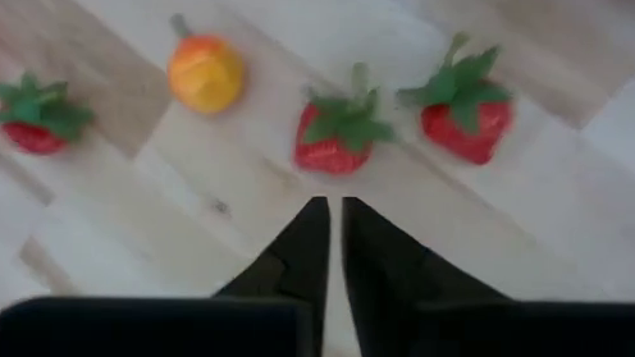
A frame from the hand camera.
Query: With respect to the gripper, is the red strawberry at (44, 122) located on the left or on the right?
A) left
B) right
Result: A) left
Query: In this image, how far are the gripper's fingertips from the orange fruit at (206, 68)?
A) 4cm
B) 9cm
Result: B) 9cm
Query: Going 10cm along the direction the fingers point: short of the red strawberry at (44, 122) still?
A) No
B) Yes
Result: A) No
